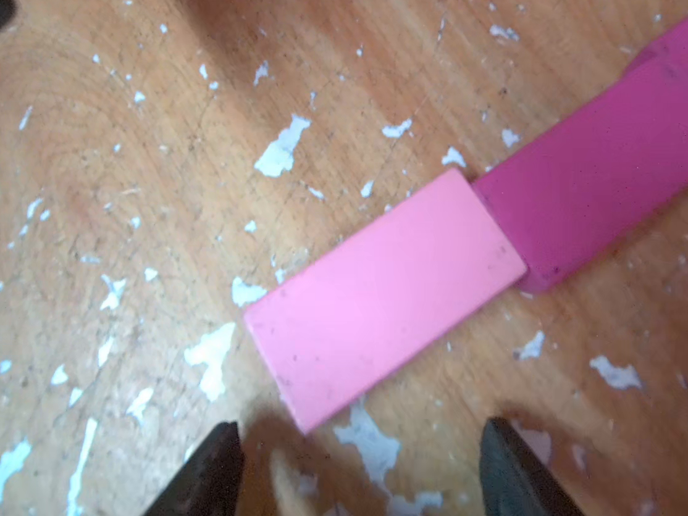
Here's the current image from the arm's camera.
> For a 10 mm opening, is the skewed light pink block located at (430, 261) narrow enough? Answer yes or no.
no
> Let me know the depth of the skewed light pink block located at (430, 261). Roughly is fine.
99 mm
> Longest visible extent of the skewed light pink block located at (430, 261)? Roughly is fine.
61 mm
